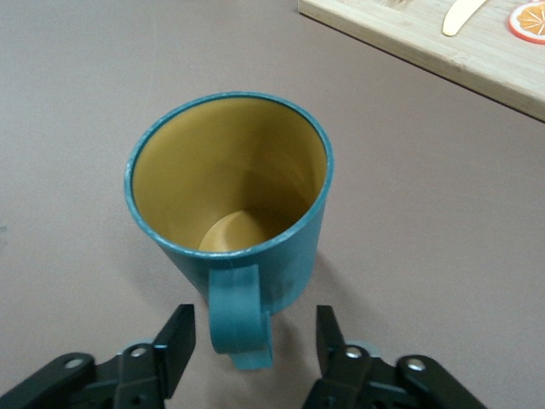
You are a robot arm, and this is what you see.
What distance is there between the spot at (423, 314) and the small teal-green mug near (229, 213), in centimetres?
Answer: 12 cm
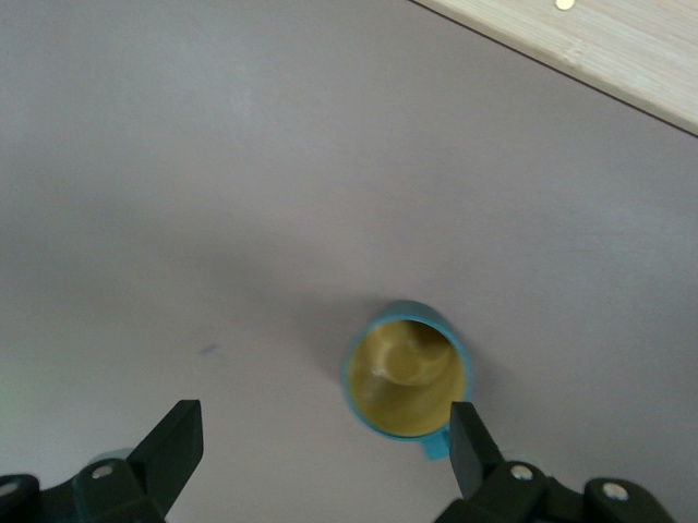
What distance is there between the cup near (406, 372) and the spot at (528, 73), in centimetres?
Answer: 26 cm
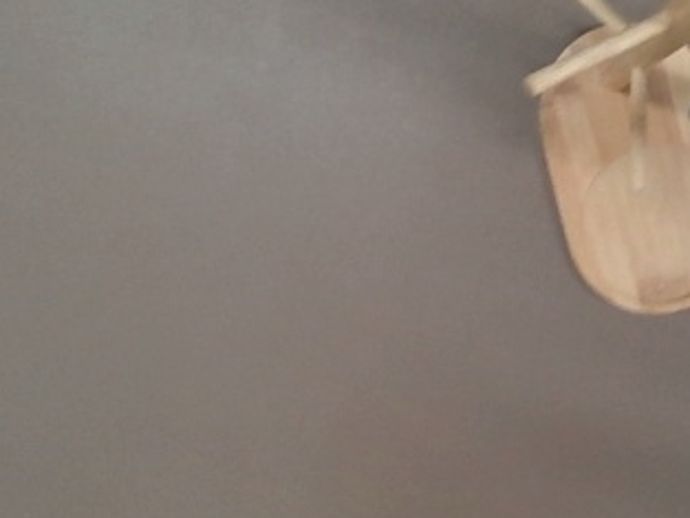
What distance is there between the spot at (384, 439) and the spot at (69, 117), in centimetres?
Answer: 34 cm
